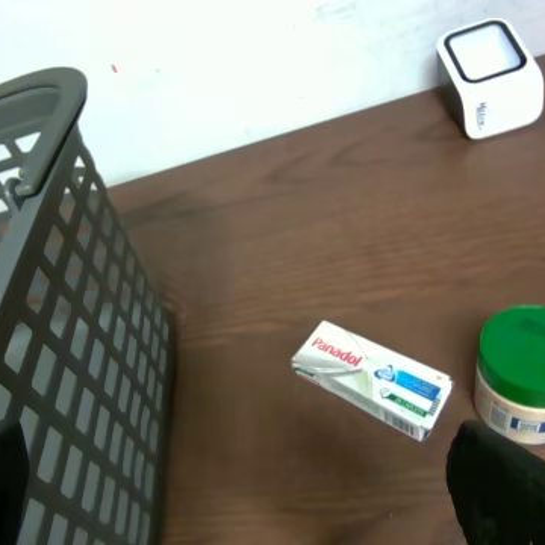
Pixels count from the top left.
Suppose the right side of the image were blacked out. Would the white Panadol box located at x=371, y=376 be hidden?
yes
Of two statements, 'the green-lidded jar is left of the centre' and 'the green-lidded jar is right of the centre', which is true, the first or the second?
the second
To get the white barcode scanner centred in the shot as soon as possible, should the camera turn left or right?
right
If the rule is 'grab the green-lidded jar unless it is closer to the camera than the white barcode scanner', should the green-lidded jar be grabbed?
no
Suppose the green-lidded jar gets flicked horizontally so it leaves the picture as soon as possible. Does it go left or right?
right
